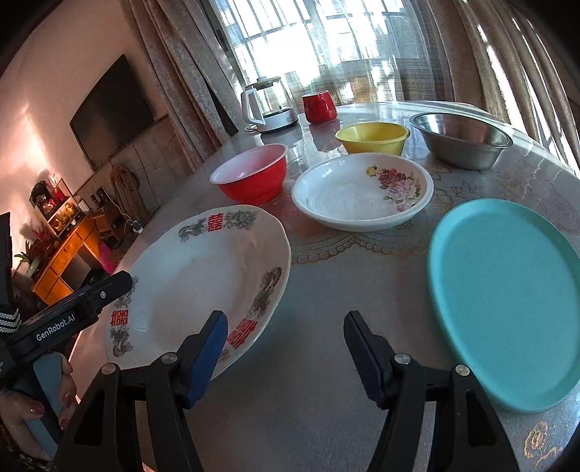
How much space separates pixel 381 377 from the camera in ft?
0.21

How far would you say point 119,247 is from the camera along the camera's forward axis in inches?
61.41

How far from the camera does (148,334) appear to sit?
0.17 metres

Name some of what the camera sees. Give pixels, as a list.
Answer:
- curtains (181,73)

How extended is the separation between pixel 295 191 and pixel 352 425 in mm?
210

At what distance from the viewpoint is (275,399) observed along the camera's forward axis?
0.380 ft

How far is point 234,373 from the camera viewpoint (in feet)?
0.45

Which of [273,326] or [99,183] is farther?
[99,183]

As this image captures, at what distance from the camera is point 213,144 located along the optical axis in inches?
43.03

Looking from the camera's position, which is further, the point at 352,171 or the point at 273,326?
the point at 352,171

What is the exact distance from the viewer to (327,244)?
198 mm

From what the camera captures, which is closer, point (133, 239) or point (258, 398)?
point (258, 398)

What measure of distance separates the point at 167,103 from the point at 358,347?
4.376 feet

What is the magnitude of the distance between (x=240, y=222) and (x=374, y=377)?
0.18 m

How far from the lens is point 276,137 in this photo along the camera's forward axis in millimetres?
532

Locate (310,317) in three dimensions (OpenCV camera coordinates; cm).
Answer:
(1.8, 4.5, 15.2)

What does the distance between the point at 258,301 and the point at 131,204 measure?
1.92 m

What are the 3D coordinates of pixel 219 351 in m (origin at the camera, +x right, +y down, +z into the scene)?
(-0.031, 0.047, 0.096)
